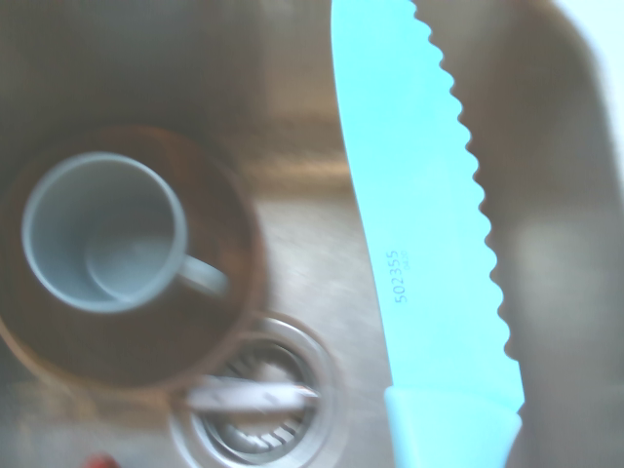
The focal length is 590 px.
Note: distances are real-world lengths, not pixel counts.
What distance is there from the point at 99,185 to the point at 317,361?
0.655ft

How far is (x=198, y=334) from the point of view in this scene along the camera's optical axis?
0.419 meters

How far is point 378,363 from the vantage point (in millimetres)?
445

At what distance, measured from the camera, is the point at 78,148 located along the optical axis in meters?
0.437

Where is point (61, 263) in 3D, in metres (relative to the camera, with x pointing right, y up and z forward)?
(-0.161, -0.022, 0.383)

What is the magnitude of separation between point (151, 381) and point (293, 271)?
130mm

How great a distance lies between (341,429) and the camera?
434mm

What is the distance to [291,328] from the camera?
17.71 inches

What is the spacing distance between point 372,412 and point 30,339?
0.800 feet

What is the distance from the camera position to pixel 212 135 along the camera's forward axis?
1.567 feet

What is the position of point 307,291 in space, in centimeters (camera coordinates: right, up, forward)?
(-0.4, -4.8, 45.6)

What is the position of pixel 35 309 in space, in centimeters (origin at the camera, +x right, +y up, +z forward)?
(-19.2, -5.6, 41.2)

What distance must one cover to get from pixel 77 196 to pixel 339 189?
19.6 centimetres

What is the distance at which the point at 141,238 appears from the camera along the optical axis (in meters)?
0.426

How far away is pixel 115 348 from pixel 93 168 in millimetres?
130

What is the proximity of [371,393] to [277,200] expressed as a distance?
16.6cm

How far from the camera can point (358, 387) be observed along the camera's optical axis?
440 millimetres

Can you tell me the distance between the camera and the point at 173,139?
1.439 ft
